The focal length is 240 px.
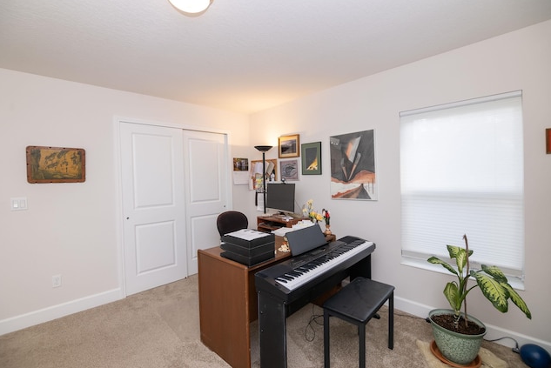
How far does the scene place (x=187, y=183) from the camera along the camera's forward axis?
3456 mm

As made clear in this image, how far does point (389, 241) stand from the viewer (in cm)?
251

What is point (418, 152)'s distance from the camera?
2361 mm

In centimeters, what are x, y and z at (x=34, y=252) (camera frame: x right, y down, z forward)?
(-234, 67, 237)

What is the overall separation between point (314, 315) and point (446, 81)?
2.48m

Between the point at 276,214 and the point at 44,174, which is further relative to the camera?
the point at 276,214

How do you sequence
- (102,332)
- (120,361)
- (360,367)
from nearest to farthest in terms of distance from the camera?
(360,367), (120,361), (102,332)

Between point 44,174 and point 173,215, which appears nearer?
point 44,174

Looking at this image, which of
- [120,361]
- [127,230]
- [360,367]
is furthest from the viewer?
[127,230]

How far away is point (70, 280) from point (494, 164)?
4.13 m

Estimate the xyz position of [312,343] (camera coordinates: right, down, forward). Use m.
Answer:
(0.30, 1.31, 2.01)

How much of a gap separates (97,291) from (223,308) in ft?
6.18

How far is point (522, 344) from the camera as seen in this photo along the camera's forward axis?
6.05 feet

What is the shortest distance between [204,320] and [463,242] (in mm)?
2295

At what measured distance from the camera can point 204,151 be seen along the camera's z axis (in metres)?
3.63

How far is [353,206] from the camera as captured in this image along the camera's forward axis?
2.76 m

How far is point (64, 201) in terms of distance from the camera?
253 centimetres

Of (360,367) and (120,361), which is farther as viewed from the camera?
(120,361)

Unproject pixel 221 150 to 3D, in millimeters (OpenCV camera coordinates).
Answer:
(-836, -514, 3806)

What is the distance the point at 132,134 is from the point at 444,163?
11.0 ft

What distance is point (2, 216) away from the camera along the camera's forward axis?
222 cm

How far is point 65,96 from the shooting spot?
2521 millimetres

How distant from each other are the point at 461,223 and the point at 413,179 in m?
0.54
